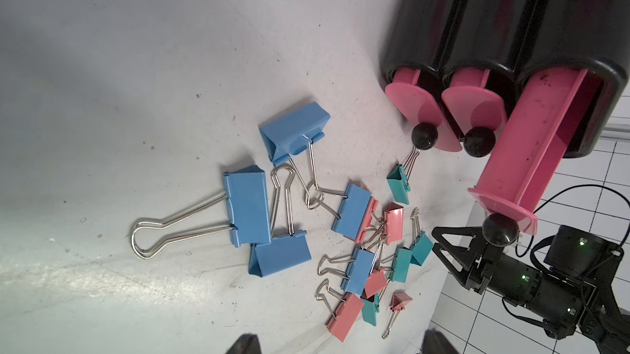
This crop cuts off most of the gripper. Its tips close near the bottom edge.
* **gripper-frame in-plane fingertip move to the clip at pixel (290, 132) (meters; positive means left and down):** [0.029, -0.037]
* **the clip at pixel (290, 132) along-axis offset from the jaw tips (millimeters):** 126
